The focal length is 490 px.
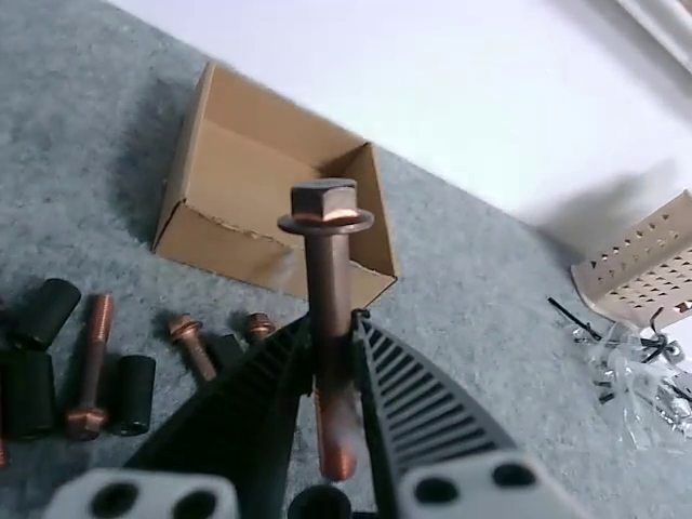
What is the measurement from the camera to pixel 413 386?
0.101 meters

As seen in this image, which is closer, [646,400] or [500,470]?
[500,470]

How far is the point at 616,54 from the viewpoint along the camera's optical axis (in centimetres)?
47.8

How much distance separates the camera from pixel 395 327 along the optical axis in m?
0.378

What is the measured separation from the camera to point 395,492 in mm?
75

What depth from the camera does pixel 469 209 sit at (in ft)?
1.900

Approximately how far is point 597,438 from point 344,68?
418mm

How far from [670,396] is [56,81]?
27.47 inches

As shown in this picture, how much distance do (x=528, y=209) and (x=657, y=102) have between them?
0.180m

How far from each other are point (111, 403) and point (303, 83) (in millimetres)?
353

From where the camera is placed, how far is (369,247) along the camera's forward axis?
371 millimetres

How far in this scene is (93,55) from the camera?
1.193 feet

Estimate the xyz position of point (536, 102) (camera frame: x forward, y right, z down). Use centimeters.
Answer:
(51.3, 19.9, -16.4)

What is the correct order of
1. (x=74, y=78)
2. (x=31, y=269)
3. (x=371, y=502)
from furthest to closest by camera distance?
(x=74, y=78)
(x=371, y=502)
(x=31, y=269)

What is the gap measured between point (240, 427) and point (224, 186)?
289 mm

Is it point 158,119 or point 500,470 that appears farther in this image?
point 158,119

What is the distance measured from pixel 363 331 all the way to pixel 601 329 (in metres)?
0.561

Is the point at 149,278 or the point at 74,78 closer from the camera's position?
the point at 149,278

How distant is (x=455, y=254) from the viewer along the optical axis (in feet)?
1.635

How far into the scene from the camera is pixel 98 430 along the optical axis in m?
0.211

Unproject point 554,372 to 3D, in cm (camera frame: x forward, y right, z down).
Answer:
(47.2, 20.0, 11.0)

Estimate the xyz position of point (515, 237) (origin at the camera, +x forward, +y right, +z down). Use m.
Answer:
(0.606, 0.208, -0.027)

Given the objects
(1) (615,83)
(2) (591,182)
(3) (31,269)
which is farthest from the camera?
(2) (591,182)
